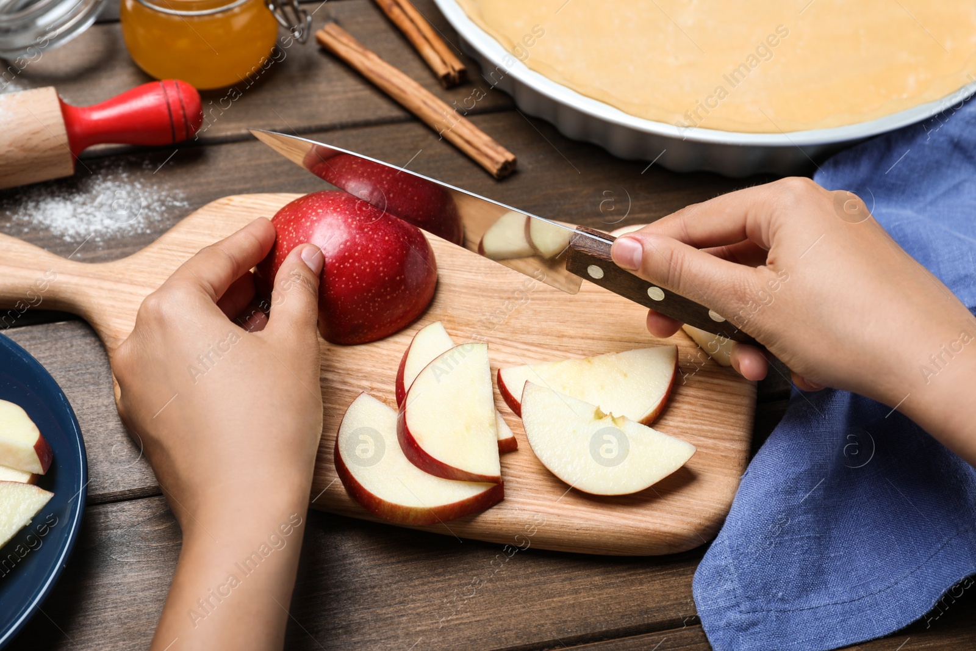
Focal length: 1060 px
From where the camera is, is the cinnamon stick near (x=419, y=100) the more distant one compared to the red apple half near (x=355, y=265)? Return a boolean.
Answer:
True
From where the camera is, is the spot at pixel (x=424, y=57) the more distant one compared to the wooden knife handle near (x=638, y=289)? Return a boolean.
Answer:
True
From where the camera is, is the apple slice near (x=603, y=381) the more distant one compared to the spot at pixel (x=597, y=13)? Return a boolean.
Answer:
False
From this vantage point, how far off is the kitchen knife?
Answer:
About 0.439 metres.
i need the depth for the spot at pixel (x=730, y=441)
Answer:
About 0.439 metres.
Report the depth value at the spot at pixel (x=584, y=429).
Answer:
About 0.424 metres.
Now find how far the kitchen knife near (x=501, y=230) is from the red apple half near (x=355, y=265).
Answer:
About 0.064 metres.
